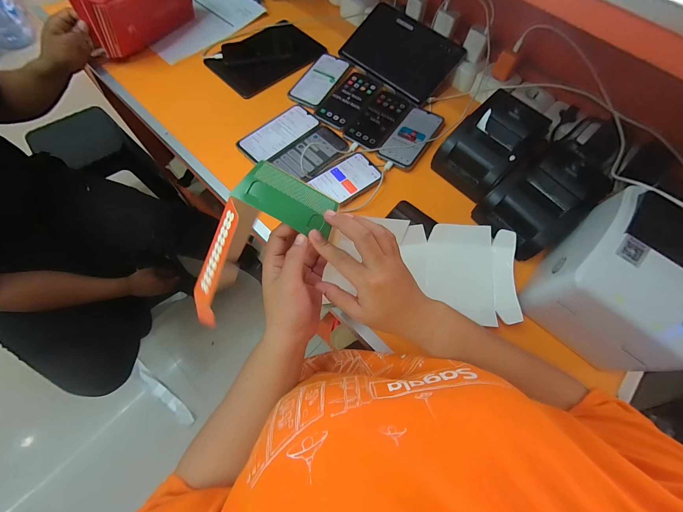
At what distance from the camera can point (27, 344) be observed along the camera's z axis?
730 mm

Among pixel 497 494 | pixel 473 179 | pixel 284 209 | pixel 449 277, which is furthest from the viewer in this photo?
pixel 473 179

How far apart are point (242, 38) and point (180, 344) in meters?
1.162

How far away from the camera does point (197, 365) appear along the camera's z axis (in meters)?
1.267

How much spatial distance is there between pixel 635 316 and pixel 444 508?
350 millimetres

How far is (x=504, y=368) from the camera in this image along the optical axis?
0.285 meters

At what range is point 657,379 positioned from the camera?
0.853m

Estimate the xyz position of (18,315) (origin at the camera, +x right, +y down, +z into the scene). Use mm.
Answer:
(-773, 143, 693)

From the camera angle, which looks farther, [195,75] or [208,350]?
[208,350]

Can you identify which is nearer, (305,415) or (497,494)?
(497,494)

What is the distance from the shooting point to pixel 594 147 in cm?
55.0

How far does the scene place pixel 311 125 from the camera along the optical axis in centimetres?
60.8

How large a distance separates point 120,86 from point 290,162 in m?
0.452

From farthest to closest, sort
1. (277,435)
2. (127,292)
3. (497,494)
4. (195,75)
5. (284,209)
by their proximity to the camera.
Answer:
(127,292)
(195,75)
(284,209)
(277,435)
(497,494)

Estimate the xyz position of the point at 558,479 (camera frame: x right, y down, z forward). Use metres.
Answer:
(0.126, 0.130, 0.168)

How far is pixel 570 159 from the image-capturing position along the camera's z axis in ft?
1.561

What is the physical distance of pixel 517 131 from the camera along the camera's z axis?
0.511 metres

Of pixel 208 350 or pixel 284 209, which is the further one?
pixel 208 350

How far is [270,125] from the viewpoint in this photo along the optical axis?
1.988 feet

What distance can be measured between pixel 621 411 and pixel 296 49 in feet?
2.828

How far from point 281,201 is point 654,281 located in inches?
17.46

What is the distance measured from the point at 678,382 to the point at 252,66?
141.3 centimetres

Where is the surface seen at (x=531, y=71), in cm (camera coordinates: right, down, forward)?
(41.1, -39.8, 62.6)
